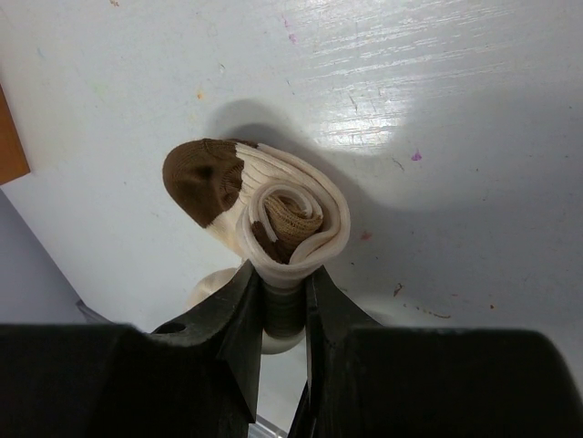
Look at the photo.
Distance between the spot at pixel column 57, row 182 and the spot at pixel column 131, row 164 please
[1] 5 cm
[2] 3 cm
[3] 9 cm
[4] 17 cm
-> 4
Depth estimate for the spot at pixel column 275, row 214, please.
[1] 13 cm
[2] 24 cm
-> 1
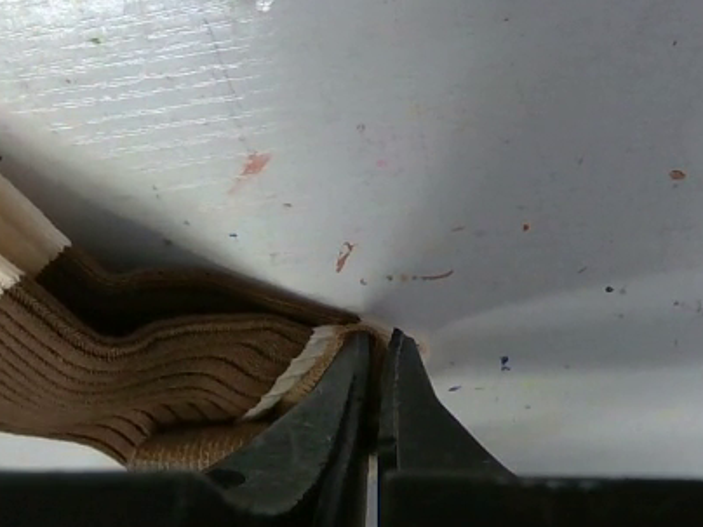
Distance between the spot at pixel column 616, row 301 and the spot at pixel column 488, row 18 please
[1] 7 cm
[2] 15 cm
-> 1
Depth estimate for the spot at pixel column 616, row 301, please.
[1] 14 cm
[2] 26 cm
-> 1
